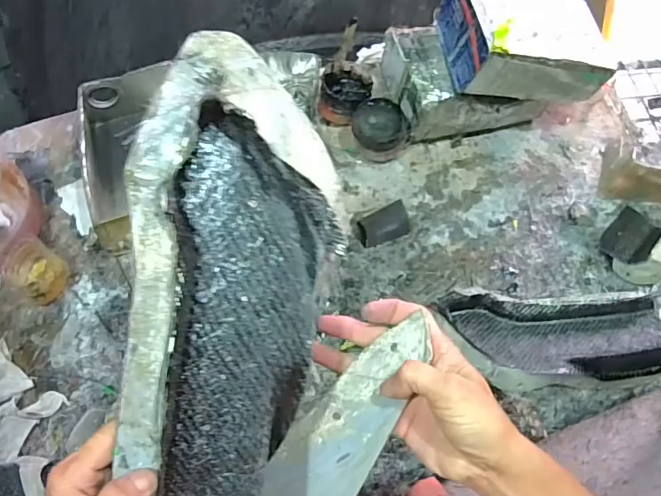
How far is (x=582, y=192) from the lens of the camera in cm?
82.0

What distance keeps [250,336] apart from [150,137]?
132 millimetres

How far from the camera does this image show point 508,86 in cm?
71.4

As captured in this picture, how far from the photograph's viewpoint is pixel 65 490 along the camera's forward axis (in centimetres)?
24.6

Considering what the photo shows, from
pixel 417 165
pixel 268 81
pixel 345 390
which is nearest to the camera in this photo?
pixel 268 81

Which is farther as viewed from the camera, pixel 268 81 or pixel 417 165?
pixel 417 165

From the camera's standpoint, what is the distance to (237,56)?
325 mm

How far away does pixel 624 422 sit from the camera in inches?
56.40

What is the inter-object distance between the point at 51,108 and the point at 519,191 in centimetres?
133.2

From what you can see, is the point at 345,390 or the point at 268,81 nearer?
the point at 268,81

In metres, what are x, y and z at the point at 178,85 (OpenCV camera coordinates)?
(-0.092, -0.096, 0.303)

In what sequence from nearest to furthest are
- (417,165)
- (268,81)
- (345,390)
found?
1. (268,81)
2. (345,390)
3. (417,165)

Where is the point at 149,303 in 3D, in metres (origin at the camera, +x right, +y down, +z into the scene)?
(-0.101, 0.029, 0.287)

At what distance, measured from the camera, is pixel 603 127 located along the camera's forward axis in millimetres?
881

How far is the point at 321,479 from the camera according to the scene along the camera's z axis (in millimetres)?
387

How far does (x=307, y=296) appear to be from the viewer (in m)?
0.335

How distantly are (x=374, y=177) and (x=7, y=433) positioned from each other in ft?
2.168

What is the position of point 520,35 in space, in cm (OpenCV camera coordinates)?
(24.9, -29.0, 65.9)

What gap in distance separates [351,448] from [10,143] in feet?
2.603

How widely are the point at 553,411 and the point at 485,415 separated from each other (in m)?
0.437

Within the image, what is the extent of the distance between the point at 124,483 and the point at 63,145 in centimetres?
72.2

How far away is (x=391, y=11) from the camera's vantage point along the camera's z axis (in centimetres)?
155.2

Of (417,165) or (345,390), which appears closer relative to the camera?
(345,390)
